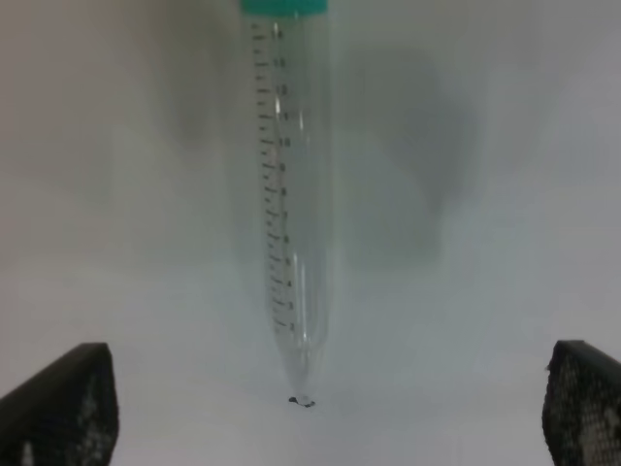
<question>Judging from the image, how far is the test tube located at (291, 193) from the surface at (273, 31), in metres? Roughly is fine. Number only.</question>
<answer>0.04</answer>
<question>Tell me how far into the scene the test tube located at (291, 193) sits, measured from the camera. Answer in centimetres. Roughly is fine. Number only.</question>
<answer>17</answer>
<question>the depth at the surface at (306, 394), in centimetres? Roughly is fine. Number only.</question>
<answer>19</answer>
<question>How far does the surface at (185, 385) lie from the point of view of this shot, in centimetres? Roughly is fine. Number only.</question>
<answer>19</answer>
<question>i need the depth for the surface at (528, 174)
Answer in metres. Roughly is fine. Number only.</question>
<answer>0.17</answer>
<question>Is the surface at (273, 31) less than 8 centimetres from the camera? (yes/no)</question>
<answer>No.</answer>
